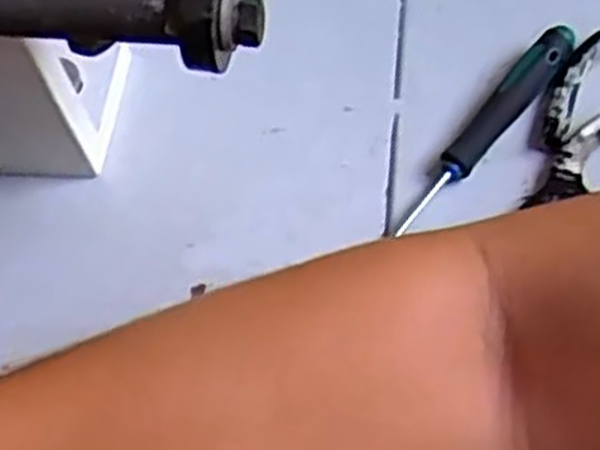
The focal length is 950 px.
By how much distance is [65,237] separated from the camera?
399mm

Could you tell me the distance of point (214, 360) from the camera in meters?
0.270

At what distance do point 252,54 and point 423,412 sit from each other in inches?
8.77

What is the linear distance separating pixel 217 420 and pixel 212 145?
18.7 centimetres

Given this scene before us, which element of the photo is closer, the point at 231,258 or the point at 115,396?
the point at 115,396

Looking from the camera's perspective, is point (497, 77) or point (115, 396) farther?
point (497, 77)

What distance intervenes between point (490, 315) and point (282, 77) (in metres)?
0.192

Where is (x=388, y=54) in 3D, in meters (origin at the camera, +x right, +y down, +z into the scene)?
(0.041, -0.079, 0.435)

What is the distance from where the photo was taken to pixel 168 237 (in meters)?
0.404

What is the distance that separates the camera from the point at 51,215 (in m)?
0.407

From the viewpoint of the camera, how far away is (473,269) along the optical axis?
285 mm

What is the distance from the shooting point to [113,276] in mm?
394

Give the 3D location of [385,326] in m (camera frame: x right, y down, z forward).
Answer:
(0.025, 0.030, 0.279)

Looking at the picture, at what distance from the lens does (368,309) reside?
28.0 centimetres

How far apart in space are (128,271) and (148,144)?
67 mm

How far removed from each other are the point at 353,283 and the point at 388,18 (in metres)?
0.204

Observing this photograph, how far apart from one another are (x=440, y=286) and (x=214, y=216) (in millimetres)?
149

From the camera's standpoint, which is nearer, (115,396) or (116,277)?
(115,396)

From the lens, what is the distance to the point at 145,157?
0.429 metres

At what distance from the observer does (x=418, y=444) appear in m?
0.278

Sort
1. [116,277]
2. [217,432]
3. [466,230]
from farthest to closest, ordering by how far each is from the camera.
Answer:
1. [116,277]
2. [466,230]
3. [217,432]

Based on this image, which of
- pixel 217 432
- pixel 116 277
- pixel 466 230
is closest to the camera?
pixel 217 432

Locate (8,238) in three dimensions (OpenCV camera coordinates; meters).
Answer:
(-0.118, 0.005, 0.395)
